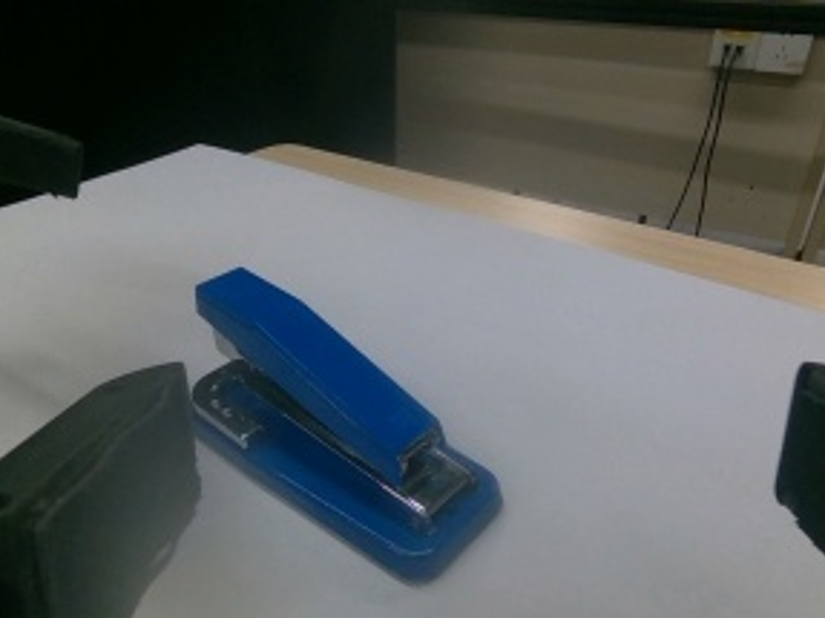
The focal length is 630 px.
> the stapler at x=309, y=415 how wide
Close to 2.3 inches.
